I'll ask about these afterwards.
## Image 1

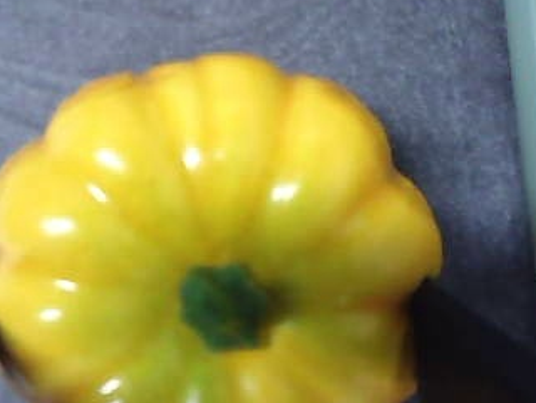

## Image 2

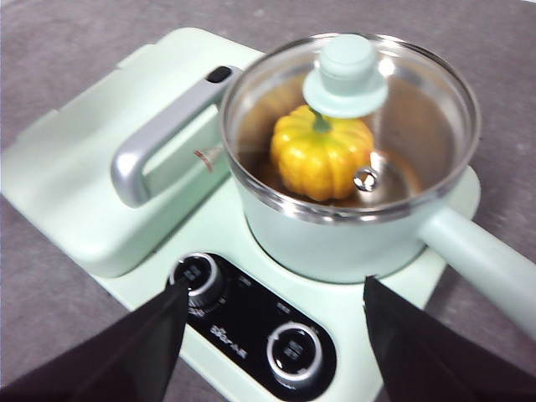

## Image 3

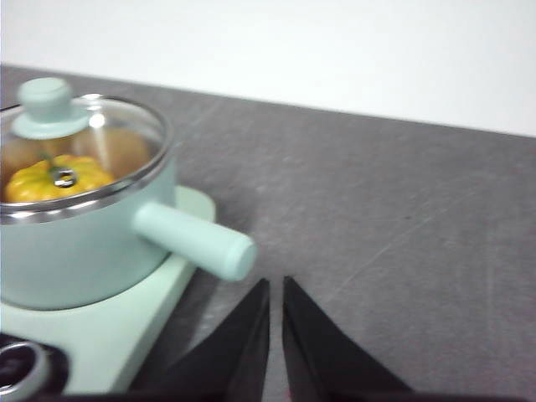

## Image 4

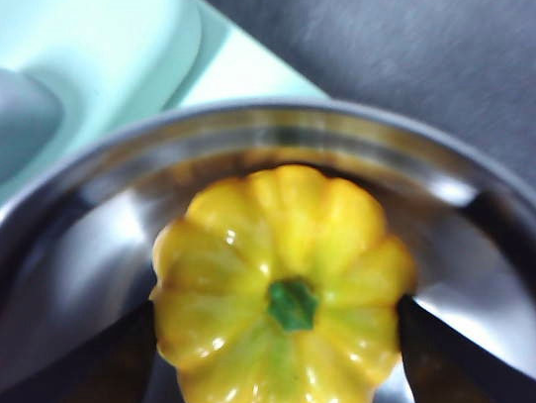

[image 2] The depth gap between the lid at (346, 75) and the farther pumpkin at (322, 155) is 7 centimeters.
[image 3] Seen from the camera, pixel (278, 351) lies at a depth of 31 centimeters.
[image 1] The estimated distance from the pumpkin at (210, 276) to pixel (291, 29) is 7 centimeters.
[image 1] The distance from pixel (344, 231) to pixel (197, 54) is 6 centimeters.
